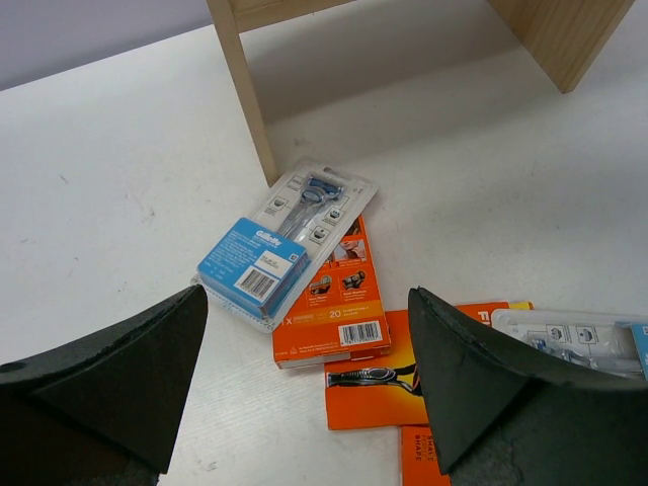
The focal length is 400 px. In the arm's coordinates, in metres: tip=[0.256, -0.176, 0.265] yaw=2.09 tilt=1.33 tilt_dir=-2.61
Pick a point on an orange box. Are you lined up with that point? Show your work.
Orange box: pixel (336, 323)
Going straight down, the gripper lands at: (330, 375)
Offset right in the picture ≈ 0.006 m
Offset up in the picture ≈ 0.040 m
Picture right, in the arm's axes = (cos(yaw), sin(yaw)) = (cos(2.09), sin(2.09)) = (-0.496, 0.868)
Picture up, in the arm's axes = (-sin(yaw), cos(yaw)) = (-0.868, -0.496)
Move = offset right * picture right + offset up * picture up = 0.006 * (-0.496, 0.868) + 0.040 * (-0.868, -0.496) = (-0.038, -0.015) m
Target = tip + move = (0.256, -0.176) + (-0.038, -0.015) = (0.218, -0.191) m
Distance to move = sqrt((-0.038)^2 + (-0.015)^2) = 0.041 m
Lined up (within 0.02 m)? 0.041 >= 0.02, so no
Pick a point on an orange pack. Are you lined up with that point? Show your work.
Orange pack: pixel (419, 466)
Going straight down, the gripper lands at: (330, 375)
Offset right in the picture ≈ 0.073 m
Offset up in the picture ≈ -0.070 m
Picture right, in the arm's axes = (cos(yaw), sin(yaw)) = (cos(2.09), sin(2.09)) = (-0.496, 0.868)
Picture up, in the arm's axes = (-sin(yaw), cos(yaw)) = (-0.868, -0.496)
Move = offset right * picture right + offset up * picture up = 0.073 * (-0.496, 0.868) + (-0.070) * (-0.868, -0.496) = (0.025, 0.098) m
Target = tip + move = (0.256, -0.176) + (0.025, 0.098) = (0.281, -0.078) m
Distance to move = sqrt(0.025^2 + 0.098^2) = 0.101 m
Lined up (within 0.02 m)? 0.101 >= 0.02, so no
